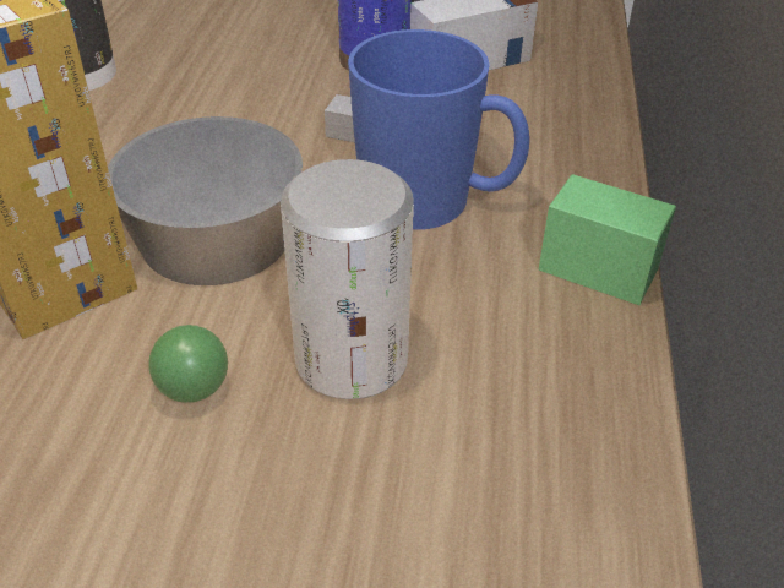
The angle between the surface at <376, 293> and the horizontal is 90 deg.
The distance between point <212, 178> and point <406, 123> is 6 in.
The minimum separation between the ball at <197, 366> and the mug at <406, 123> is 6 in.
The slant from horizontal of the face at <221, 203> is 0 deg.
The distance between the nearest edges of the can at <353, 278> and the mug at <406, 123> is 4 in.
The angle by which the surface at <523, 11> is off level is 89 deg.
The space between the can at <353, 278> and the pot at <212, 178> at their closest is 2 in.
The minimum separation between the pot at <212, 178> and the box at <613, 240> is 6 in.
